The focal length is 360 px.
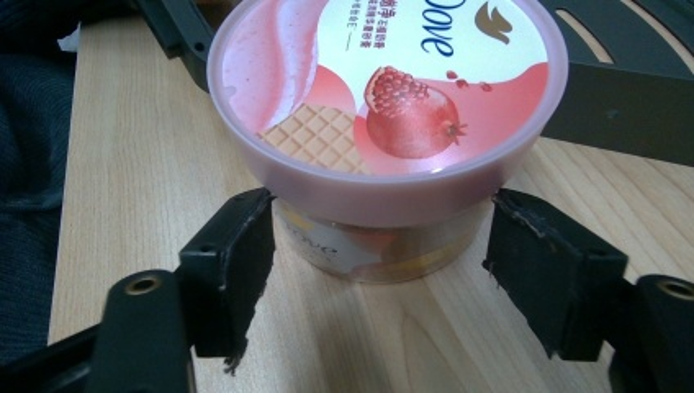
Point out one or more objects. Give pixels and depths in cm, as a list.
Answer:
- tub (385, 246): 9.0 cm

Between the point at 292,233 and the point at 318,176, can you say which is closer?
the point at 318,176

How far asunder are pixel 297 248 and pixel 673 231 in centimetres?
14.6

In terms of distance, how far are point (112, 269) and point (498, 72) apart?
0.15 m

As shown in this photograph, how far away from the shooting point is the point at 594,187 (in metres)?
0.15

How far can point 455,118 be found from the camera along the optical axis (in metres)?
0.07

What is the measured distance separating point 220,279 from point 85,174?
0.488ft

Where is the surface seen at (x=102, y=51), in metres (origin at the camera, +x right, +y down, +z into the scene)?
(-0.151, -0.089, 0.218)

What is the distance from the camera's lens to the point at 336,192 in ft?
0.23

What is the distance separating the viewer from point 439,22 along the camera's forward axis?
0.09m

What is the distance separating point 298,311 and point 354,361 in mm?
26

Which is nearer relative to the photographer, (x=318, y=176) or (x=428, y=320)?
(x=318, y=176)

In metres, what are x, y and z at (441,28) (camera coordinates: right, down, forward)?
(0.023, -0.041, 0.086)

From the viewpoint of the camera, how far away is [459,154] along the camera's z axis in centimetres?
7.0

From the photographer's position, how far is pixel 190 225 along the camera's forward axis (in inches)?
5.92

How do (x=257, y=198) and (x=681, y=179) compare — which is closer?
(x=257, y=198)

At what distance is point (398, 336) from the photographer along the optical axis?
4.81 inches

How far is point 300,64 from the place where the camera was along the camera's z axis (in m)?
0.08
